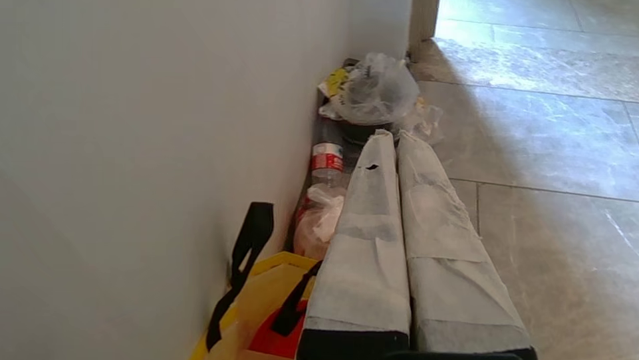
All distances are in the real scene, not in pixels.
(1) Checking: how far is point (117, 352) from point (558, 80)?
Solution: Approximately 129.0 centimeters
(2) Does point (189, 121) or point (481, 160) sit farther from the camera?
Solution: Point (481, 160)
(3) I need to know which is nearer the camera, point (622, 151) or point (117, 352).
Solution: Point (117, 352)
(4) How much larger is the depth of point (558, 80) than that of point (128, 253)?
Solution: Approximately 85.2 centimeters
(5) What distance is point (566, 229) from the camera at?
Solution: Approximately 87.3 centimeters
